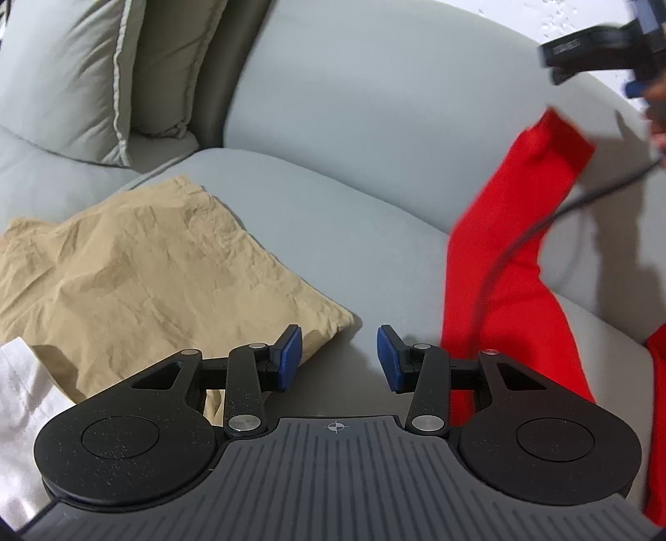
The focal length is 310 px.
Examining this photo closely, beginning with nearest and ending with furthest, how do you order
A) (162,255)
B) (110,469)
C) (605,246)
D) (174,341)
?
(110,469), (174,341), (162,255), (605,246)

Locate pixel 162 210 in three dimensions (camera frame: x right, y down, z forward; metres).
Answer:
(-0.144, -0.044, 0.217)

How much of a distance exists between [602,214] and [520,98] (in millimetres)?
167

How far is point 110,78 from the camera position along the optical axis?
0.225 meters

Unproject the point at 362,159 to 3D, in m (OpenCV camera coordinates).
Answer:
(0.023, -0.124, 0.351)

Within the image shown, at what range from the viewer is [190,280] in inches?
7.55

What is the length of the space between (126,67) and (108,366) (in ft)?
1.053

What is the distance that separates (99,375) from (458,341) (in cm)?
23.9

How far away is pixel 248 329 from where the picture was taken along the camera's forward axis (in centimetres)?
17.7

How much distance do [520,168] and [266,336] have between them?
0.954 ft

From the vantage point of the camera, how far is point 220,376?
0.091 metres

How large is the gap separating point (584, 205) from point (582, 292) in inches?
4.31

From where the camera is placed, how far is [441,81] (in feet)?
0.958

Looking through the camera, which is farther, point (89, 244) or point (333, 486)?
point (89, 244)

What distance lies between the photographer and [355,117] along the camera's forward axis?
33.7cm

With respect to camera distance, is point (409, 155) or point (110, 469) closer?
point (110, 469)

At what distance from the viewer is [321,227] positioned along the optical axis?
28.6 cm

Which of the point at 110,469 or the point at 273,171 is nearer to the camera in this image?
the point at 110,469

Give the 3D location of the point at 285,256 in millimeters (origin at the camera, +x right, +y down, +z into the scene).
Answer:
(-46, -7, 252)

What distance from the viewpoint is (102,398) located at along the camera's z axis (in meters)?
0.059

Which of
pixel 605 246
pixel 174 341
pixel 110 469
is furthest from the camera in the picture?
pixel 605 246

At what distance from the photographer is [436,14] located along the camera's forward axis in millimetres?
265

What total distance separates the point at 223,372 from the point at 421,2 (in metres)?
0.412
